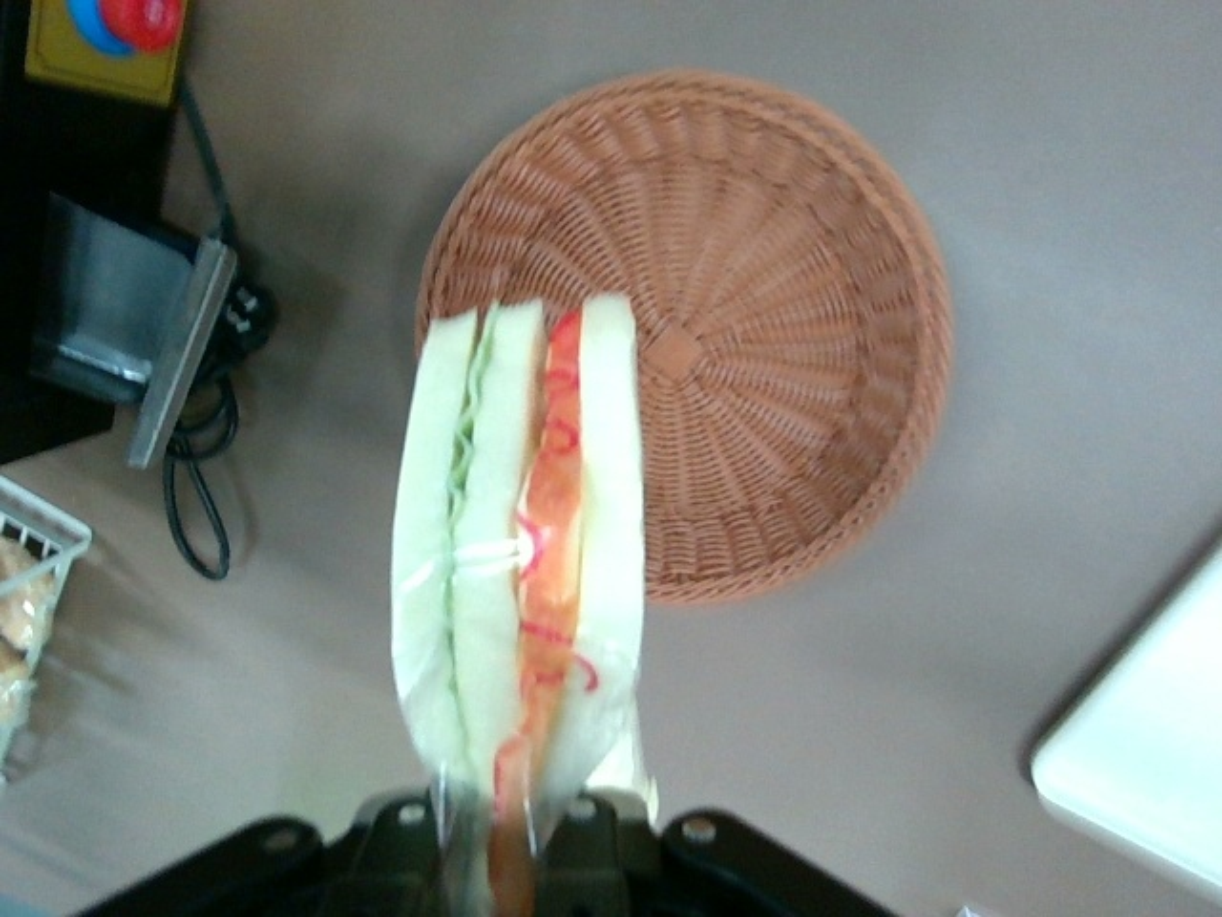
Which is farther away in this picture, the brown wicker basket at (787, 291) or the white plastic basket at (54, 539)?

white plastic basket

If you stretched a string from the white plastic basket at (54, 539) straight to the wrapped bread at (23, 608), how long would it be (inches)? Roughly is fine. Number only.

2

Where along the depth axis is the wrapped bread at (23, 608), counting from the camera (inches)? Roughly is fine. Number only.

21

